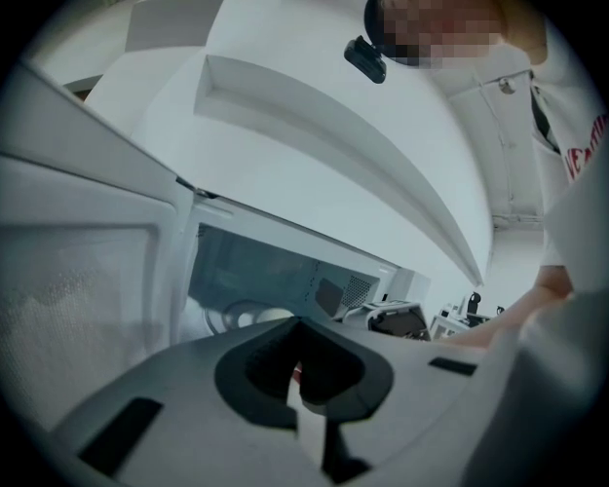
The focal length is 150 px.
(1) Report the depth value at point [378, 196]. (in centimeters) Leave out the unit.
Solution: 65.8
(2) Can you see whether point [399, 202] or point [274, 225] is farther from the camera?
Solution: point [399, 202]
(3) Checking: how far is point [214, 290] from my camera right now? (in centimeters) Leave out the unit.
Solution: 32.1
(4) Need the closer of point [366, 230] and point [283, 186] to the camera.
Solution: point [283, 186]
